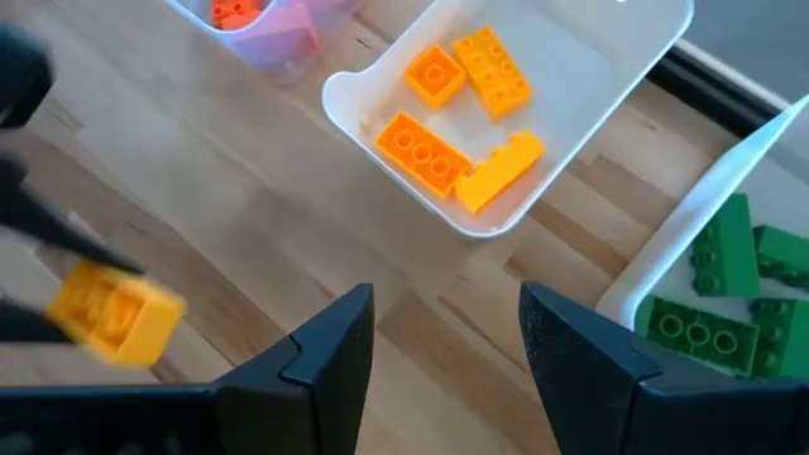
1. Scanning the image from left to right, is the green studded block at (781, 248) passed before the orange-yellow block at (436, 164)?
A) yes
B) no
B) no
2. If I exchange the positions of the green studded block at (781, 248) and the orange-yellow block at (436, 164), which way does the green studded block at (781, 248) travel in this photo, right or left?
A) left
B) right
A) left
